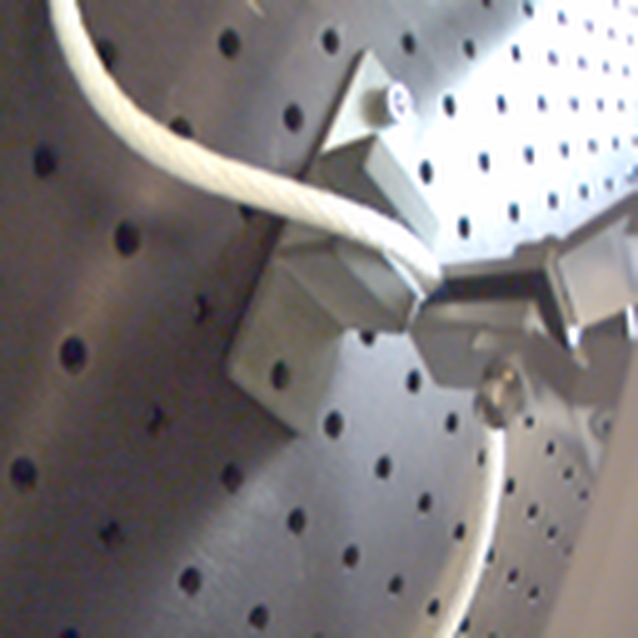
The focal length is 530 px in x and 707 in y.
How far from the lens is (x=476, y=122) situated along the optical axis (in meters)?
0.193

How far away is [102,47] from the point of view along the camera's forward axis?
11.6 centimetres

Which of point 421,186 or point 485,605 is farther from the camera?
point 485,605

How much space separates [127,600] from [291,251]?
0.080 metres

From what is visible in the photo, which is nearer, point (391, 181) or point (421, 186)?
point (391, 181)

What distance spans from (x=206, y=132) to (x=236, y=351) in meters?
0.043

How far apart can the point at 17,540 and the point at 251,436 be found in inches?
2.55

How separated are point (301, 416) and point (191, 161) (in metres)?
0.063

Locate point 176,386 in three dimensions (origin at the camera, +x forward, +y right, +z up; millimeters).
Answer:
(128, -37, -12)

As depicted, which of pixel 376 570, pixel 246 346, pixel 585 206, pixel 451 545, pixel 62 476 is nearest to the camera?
pixel 62 476

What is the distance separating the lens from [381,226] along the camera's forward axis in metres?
0.118

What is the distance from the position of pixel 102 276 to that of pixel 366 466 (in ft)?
0.301

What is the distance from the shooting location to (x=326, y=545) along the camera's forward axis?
15.6cm

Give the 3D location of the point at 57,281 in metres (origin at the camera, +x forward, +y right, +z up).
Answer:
(0.109, -0.061, 0.007)

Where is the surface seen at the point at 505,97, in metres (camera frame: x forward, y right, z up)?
(0.205, 0.077, 0.072)

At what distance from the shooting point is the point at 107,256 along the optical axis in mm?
116

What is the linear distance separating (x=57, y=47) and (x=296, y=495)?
11.1 centimetres

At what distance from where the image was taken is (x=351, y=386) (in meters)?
0.160

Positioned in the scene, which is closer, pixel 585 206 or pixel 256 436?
pixel 256 436

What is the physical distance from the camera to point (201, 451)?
13.2cm

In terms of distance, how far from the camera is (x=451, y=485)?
0.189 meters

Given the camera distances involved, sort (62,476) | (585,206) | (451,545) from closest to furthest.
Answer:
(62,476), (451,545), (585,206)

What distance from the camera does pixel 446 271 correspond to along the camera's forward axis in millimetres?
130
